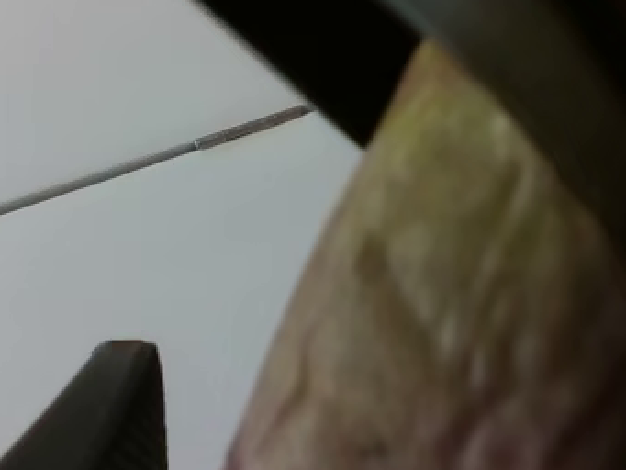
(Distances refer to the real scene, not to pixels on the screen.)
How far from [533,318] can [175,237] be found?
1.001 ft

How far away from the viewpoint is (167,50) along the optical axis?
0.396 metres

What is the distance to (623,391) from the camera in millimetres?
77

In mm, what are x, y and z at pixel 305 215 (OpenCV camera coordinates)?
(-3, -7, 388)

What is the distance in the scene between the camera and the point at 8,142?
37.6 centimetres

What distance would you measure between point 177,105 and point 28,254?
0.073 m

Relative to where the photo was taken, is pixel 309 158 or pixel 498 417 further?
pixel 309 158

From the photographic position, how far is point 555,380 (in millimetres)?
77

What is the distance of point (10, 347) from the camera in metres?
0.355

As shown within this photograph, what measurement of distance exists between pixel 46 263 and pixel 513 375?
0.304m

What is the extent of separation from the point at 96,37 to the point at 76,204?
6.3 centimetres

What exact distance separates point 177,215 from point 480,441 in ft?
1.006

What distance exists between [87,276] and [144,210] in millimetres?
29

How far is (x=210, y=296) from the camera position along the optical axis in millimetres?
373

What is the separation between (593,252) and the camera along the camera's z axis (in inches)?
3.03

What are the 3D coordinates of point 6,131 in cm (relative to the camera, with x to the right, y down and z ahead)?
(-10.3, -3.5, 37.7)

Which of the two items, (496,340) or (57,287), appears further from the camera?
(57,287)

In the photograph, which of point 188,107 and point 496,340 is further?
point 188,107

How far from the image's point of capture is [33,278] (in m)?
0.363

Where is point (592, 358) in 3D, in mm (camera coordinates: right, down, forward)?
(19, 8, 77)

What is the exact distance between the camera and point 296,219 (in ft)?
1.270
